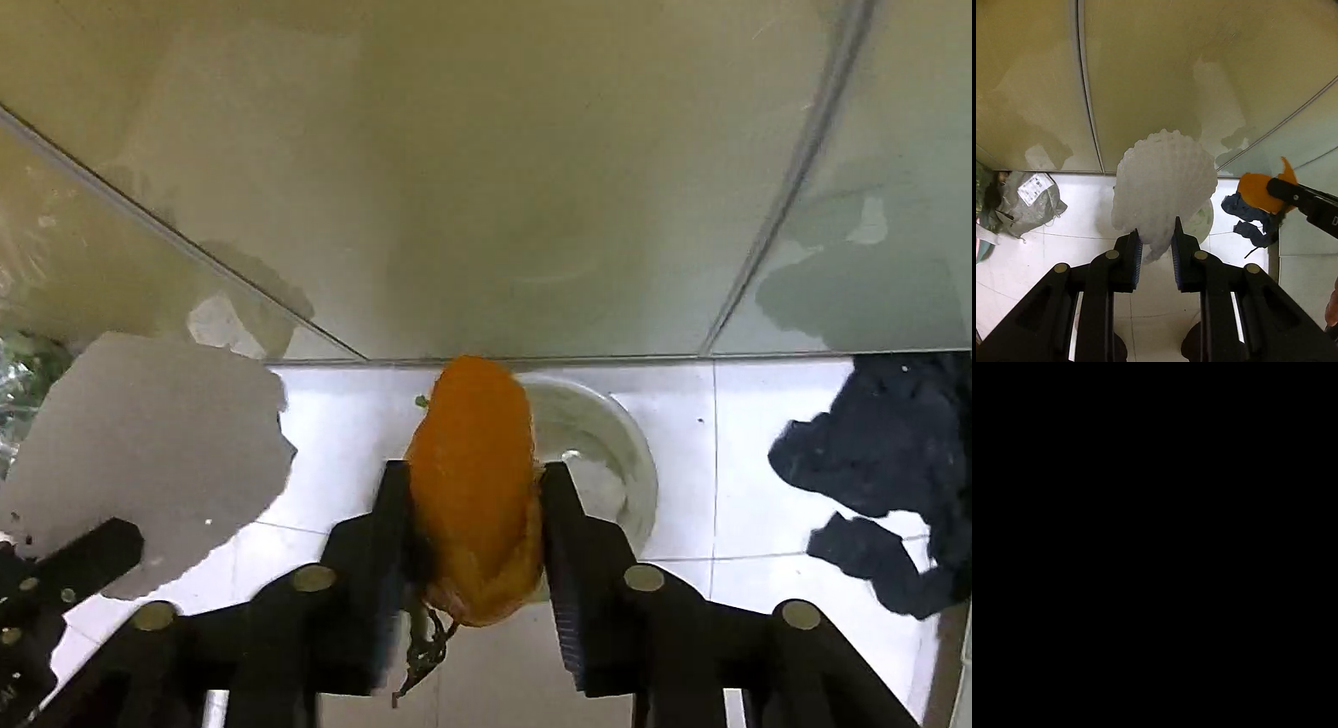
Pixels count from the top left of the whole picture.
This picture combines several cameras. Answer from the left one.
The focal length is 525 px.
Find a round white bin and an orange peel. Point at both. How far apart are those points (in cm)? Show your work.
Round white bin: at (617, 458), depth: about 44.1 cm
Orange peel: at (477, 469), depth: about 10.4 cm
Offset in the image plane: about 14.9 cm
Depth offset = 44.1 - 10.4 = 33.7 cm
Total distance = sqrt(offset in the image plane^2 + depth offset^2) = sqrt(14.9^2 + 33.7^2) = 36.8 cm
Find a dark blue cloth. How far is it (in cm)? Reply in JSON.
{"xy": [882, 458], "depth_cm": 40.6}
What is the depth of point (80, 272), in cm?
33.0
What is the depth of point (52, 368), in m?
0.49
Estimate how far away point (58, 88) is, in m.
0.14
